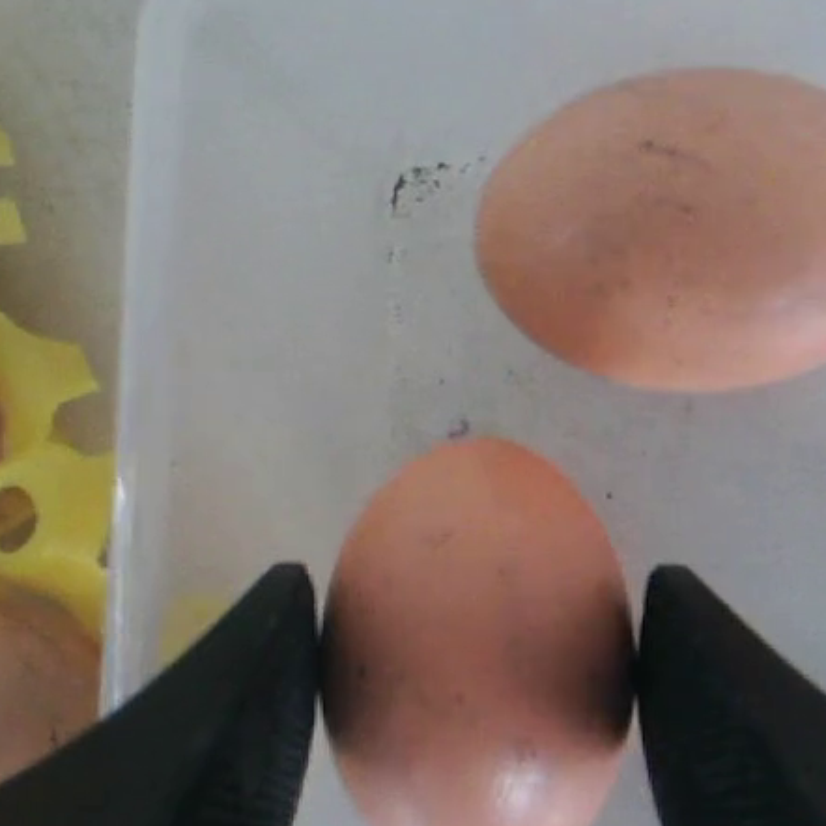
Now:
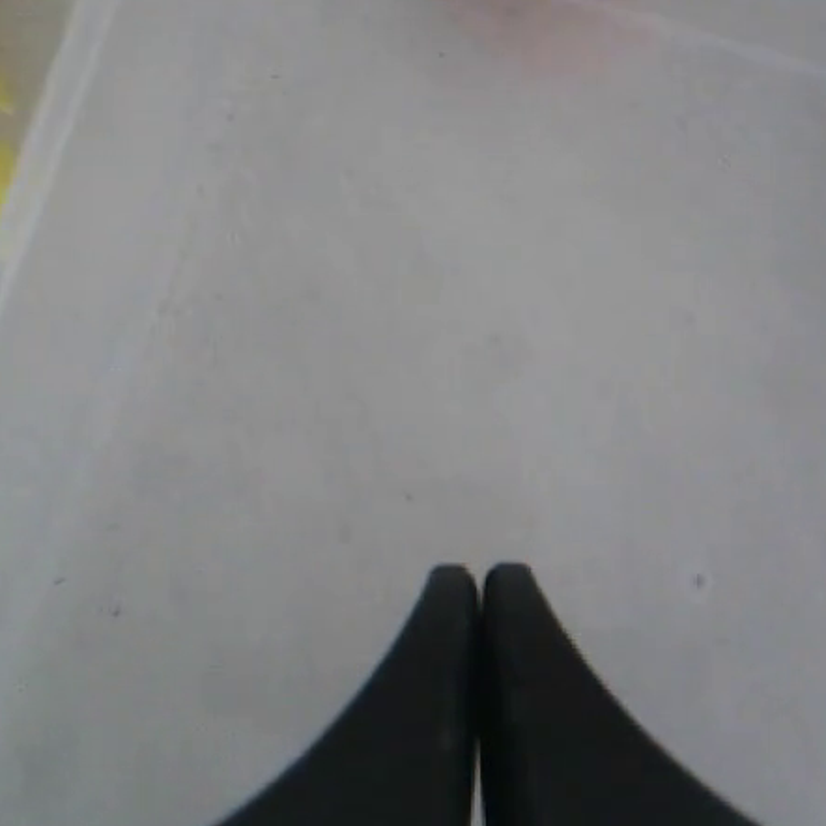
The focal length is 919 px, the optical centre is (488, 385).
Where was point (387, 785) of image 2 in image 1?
on the gripper
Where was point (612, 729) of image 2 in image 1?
on the gripper
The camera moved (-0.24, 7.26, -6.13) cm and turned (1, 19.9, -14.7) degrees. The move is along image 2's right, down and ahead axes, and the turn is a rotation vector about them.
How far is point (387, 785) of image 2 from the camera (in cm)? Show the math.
Match in image 1: it moves with the camera, so can't triangulate
Depth by eye ≈ 7.1 cm
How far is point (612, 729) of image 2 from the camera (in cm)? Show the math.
Match in image 1: it moves with the camera, so can't triangulate
Depth by eye ≈ 8.0 cm
